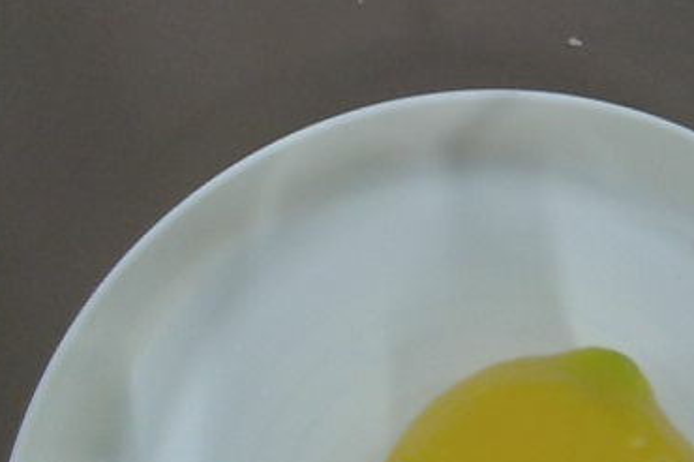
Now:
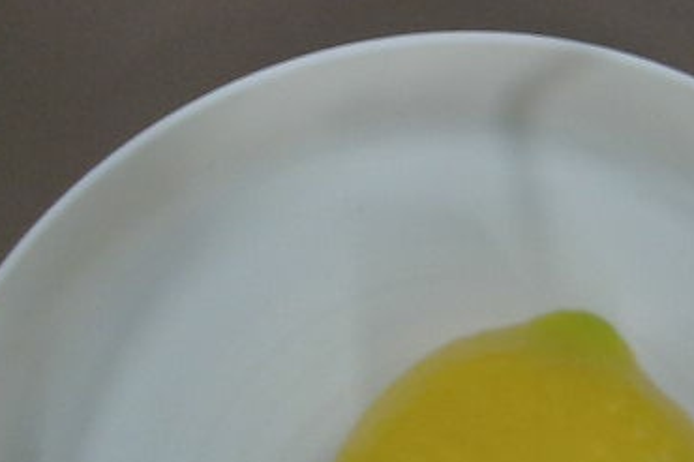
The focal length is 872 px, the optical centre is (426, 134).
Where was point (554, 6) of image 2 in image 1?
[565, 61]
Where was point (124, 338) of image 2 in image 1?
[193, 354]
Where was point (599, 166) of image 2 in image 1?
[605, 202]
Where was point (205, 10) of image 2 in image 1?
[260, 66]
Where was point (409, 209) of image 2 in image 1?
[439, 240]
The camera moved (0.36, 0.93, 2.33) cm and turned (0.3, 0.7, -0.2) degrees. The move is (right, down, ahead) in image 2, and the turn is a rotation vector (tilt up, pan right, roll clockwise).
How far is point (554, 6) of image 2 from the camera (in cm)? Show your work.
Match in image 1: (565, 61)
Lens distortion: small
Without the rotation = (565, 61) rotated by (-0.3, -0.7, 0.2) degrees = (554, 66)
Parallax in y = 66 - 6 = 60 px
Pixels from centre = 66 - 134 = -68 px
Depth = (focal length × move down - pixels from centre × move ahead) / parallax = (872 × 0.93 - (-68) × 2.33) / 60 = (810.96 - (-158.44)) / 60 = 969.4 / 60 = 16.2 cm
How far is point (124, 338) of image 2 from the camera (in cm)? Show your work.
Match in image 1: (193, 354)
Lens distortion: small
Without the rotation = (193, 354) rotated by (-0.3, -0.7, 0.2) degrees = (180, 359)
Parallax in x = 180 - 124 = 56 px
Pixels from centre = 180 - 426 = -246 px
Depth = (focal length × move right - pixels from centre × move ahead) / parallax = (872 × 0.36 - (-246) × 2.33) / 56 = (313.92 - (-573.18)) / 56 = 887.1 / 56 = 15.8 cm
